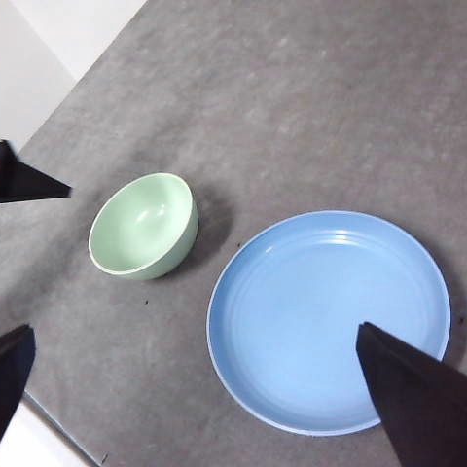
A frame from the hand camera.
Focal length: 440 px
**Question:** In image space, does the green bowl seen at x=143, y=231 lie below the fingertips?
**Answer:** no

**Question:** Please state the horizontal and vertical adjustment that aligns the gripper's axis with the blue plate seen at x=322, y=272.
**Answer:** 0.117 metres to the right; 0.109 metres down

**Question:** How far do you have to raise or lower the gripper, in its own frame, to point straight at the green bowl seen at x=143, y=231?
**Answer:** 0.127 metres down

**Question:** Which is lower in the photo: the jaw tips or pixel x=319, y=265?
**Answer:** the jaw tips

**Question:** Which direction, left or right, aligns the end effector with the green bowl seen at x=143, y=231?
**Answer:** left

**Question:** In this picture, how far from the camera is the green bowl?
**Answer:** about 0.554 metres

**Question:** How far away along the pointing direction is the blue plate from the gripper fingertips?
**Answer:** about 0.259 metres

